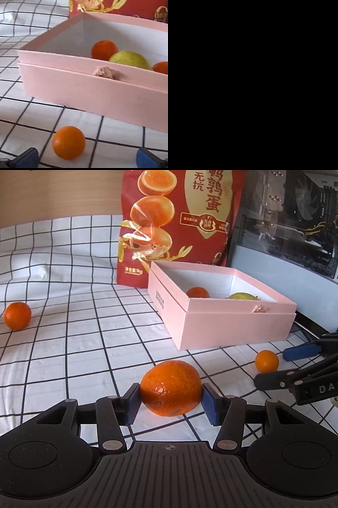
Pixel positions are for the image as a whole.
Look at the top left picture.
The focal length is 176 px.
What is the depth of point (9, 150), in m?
0.167
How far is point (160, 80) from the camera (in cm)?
14.4
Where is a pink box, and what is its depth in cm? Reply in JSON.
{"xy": [108, 93], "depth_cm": 17.5}
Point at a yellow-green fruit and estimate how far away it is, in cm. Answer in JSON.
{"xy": [129, 59], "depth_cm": 18.2}
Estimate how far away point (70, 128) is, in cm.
15.3
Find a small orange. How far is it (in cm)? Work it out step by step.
Pixel: (69, 142)
Edges: (68, 125), (68, 160)
Apparent size = 160 - 125 = 35 px
Actual size ≈ 3.1 cm
Distance from the camera = focal length · actual size / apparent size = 176 · 3.1 / 35 = 15.6 cm
